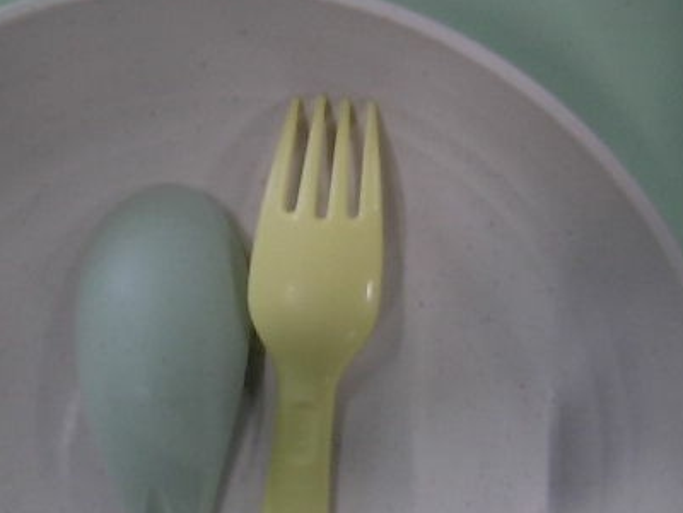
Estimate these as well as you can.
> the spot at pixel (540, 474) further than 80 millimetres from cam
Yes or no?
yes
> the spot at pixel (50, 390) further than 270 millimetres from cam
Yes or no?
no
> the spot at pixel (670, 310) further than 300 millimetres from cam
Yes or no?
no
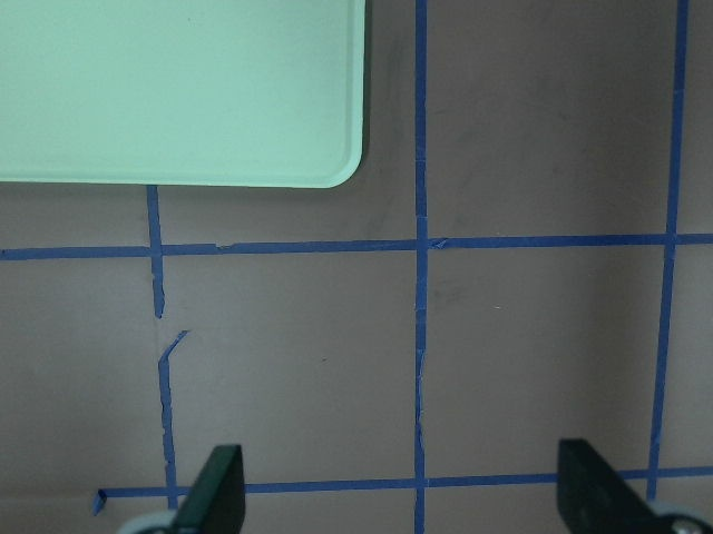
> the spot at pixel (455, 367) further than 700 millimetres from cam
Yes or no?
no
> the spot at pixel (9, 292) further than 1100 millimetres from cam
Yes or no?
no
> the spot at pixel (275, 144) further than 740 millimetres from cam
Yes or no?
no
